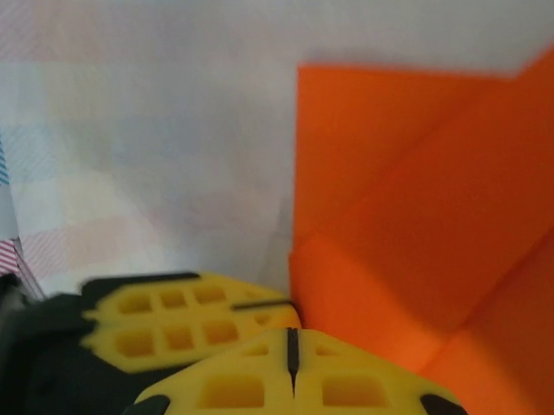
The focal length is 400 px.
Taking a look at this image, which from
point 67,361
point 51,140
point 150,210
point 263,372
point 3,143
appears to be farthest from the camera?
point 3,143

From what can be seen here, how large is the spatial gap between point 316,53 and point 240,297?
0.266 ft

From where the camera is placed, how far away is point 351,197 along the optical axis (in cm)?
11.2

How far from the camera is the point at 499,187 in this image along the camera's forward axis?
0.08 m

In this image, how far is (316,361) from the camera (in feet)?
0.24

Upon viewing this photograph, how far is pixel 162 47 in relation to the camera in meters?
0.17

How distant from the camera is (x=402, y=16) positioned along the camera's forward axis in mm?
89

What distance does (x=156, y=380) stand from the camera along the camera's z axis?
10.0 centimetres

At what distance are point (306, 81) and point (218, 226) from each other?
78mm

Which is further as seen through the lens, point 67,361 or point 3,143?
point 3,143

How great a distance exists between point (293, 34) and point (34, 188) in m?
0.41

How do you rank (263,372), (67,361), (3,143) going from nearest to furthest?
1. (263,372)
2. (67,361)
3. (3,143)

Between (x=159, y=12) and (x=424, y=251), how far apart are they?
0.475ft

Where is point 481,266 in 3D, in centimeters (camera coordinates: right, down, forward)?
(4.5, 1.3, 8.7)

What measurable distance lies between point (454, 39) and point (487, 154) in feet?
0.08

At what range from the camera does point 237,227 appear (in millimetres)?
159

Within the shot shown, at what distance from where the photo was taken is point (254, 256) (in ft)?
0.51

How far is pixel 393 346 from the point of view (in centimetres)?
10.9

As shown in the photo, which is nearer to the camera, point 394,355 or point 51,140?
point 394,355

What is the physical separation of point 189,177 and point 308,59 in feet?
0.28

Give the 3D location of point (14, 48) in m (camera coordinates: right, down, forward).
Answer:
(-0.240, -0.146, 0.365)

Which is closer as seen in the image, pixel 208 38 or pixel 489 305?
pixel 489 305

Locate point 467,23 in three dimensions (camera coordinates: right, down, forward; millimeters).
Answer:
(39, -38, 80)
